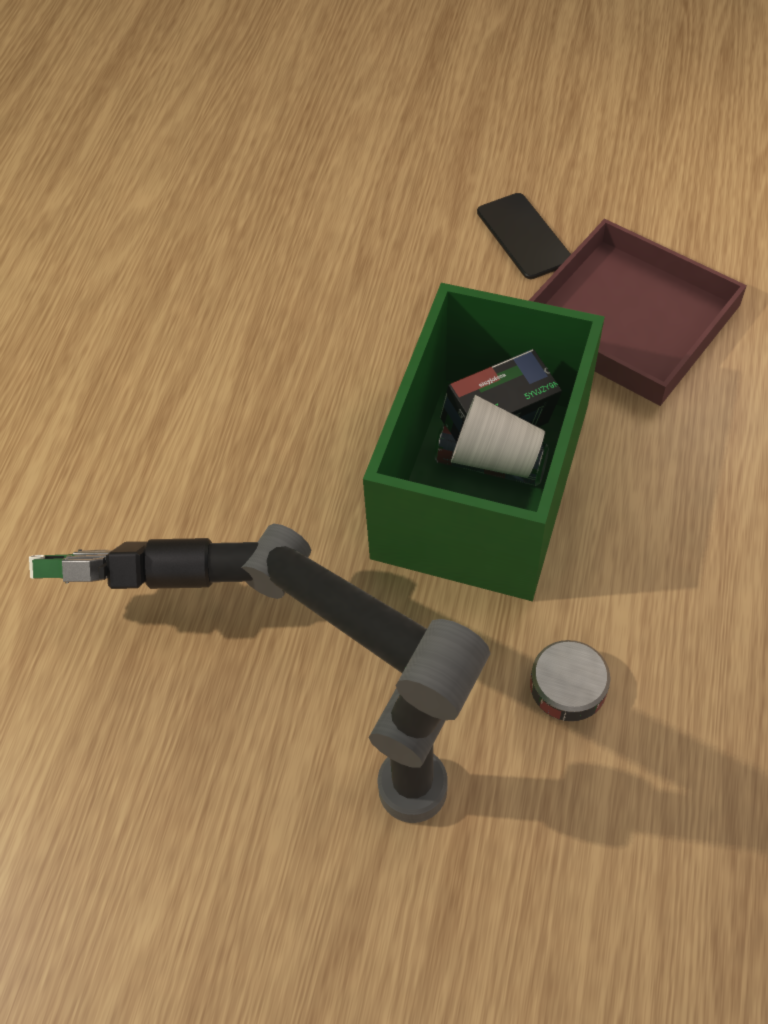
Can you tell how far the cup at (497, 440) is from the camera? roughly 1.24 m
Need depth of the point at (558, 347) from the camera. roughly 1.38 m
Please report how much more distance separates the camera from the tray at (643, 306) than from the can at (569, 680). roughly 0.33 m
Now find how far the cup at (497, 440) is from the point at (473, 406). roughly 0.05 m
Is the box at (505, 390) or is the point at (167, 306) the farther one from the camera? the point at (167, 306)
